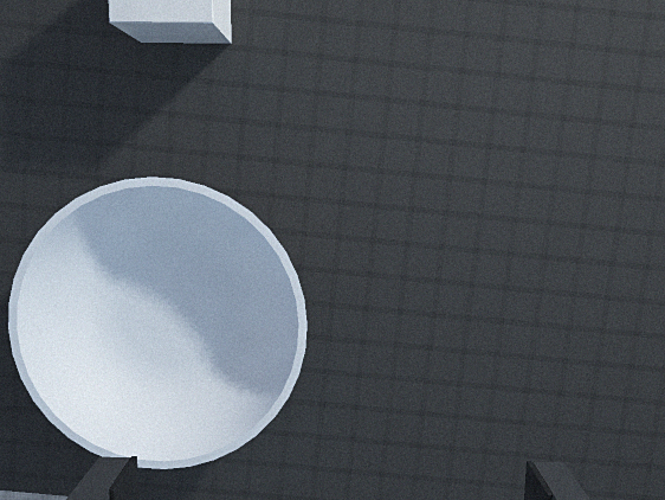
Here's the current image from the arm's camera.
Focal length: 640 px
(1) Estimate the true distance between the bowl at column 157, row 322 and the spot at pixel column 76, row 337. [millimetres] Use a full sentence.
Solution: The distance separating the bowl at column 157, row 322 and the spot at pixel column 76, row 337 is roughly 30 mm.
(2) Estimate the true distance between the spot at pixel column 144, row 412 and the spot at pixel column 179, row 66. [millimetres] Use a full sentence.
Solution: The distance separating the spot at pixel column 144, row 412 and the spot at pixel column 179, row 66 is roughly 133 mm.
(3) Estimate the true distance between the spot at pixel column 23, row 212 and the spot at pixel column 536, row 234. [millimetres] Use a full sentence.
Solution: The distance separating the spot at pixel column 23, row 212 and the spot at pixel column 536, row 234 is roughly 201 mm.
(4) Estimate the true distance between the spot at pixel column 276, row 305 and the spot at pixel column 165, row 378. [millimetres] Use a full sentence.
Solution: The distance separating the spot at pixel column 276, row 305 and the spot at pixel column 165, row 378 is roughly 56 mm.
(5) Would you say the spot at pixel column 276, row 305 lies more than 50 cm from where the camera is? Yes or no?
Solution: No.
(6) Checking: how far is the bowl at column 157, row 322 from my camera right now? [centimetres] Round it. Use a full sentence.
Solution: The estimated depth of the bowl at column 157, row 322 from the camera is 25 cm.
